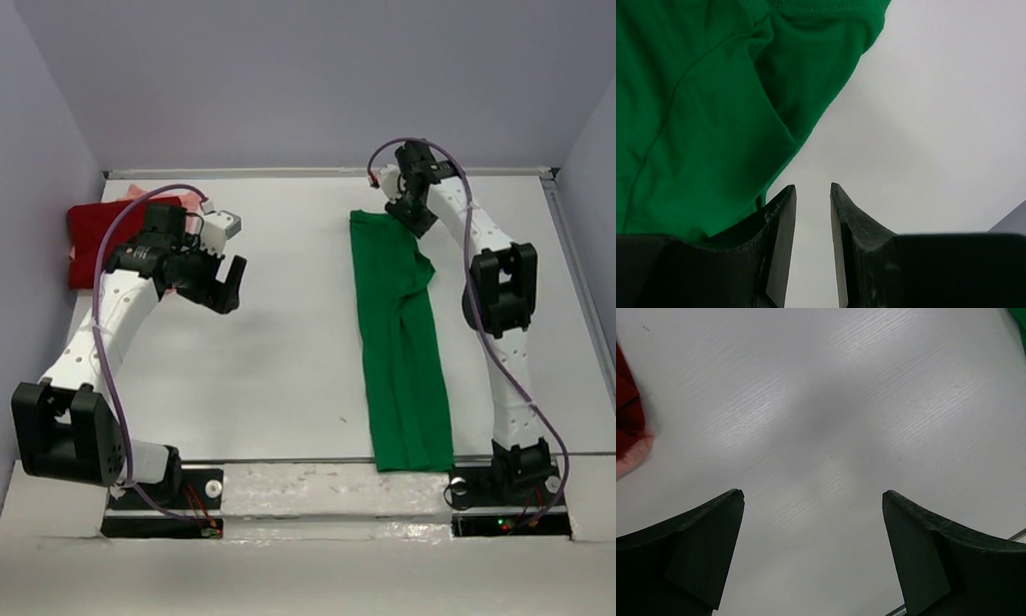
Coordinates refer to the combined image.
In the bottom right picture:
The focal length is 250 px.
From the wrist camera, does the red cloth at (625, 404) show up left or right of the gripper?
left
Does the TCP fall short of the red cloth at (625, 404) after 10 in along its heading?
no
